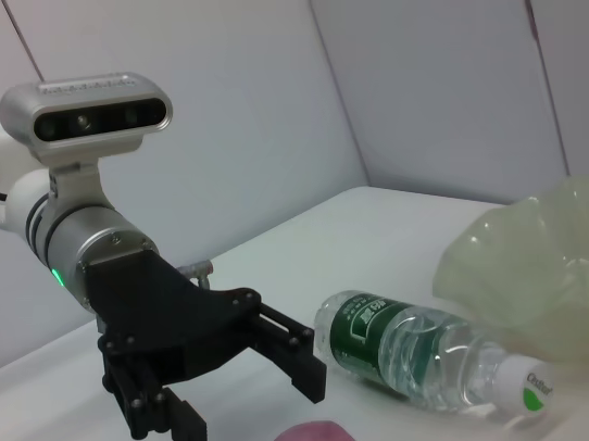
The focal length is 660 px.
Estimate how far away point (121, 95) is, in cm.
36.2
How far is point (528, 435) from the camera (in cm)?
37.5
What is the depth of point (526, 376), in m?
0.35
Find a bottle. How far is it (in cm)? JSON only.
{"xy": [428, 353], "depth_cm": 40.2}
